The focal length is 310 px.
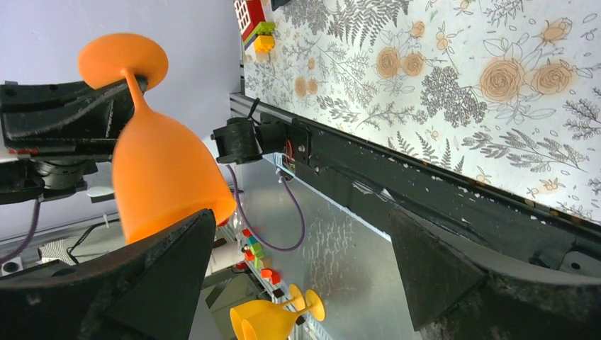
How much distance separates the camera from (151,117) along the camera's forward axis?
250mm

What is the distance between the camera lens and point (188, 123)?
856mm

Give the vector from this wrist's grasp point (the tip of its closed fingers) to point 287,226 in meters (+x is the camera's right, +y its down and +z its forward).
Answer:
(-0.039, 0.112, 0.609)

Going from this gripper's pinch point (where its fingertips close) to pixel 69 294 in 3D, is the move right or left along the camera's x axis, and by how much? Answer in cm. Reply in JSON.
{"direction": "left", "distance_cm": 4.3}

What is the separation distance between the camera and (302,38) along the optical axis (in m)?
0.551

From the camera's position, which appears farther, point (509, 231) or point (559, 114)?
point (509, 231)

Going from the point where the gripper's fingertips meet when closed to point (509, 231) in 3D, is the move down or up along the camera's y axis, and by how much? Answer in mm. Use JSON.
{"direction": "down", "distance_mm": 44}

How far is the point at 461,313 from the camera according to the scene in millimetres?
81

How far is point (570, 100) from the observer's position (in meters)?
0.261

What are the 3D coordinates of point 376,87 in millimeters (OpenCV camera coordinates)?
(104, -122, 434)

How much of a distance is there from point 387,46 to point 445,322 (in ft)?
1.262

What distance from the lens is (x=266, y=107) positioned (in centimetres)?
72.1

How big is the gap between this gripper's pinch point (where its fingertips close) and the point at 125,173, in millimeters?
151

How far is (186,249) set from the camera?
0.111 metres

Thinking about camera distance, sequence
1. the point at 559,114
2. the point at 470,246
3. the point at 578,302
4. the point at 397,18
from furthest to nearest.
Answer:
the point at 397,18 > the point at 559,114 > the point at 470,246 > the point at 578,302

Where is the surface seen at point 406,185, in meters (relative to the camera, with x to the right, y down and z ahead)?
(0.143, 0.016, 0.425)

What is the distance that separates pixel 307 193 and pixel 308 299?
0.279m

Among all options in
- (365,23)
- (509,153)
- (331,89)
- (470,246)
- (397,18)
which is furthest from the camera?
(331,89)

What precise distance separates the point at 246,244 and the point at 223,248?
0.447ft

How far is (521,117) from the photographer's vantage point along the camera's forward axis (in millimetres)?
292

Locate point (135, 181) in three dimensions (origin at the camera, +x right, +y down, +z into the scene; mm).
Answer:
(-119, 6, 216)

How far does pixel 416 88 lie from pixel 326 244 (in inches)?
14.24

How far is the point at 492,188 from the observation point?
13.10 inches

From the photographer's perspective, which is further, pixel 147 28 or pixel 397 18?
pixel 147 28

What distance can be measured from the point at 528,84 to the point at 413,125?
13.3cm

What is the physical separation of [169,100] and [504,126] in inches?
30.02

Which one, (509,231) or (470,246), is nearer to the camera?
(470,246)
